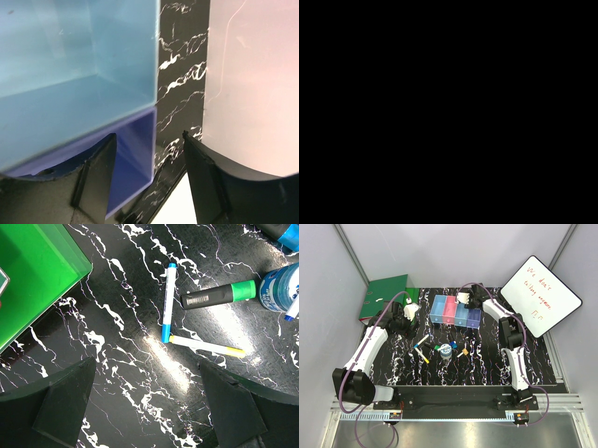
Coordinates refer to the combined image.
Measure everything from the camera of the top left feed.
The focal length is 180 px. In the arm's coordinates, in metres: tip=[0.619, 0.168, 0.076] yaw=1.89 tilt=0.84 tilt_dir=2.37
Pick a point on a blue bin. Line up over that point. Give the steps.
Blue bin: at (79, 70)
Where the gripper would land: (109, 114)
Error right in the picture ≈ -0.023 m
Error up in the picture ≈ 0.050 m
Picture right, in the arm's axes = (cos(yaw), sin(yaw)) = (cos(1.89), sin(1.89)) = (-0.314, 0.949)
Picture up, in the arm's axes = (-sin(yaw), cos(yaw)) = (-0.949, -0.314)
Move = error right · picture right + error up · picture up = -0.023 · (-0.314, 0.949) + 0.050 · (-0.949, -0.314) = (-0.040, -0.038) m
Target = tip + move = (0.619, 0.168) + (-0.040, -0.038) = (0.579, 0.130) m
Distance to move = √((-0.040)² + (-0.038)²) = 0.055 m
Lined up before the move (within 0.02 m)? 0.055 ≥ 0.02, so no
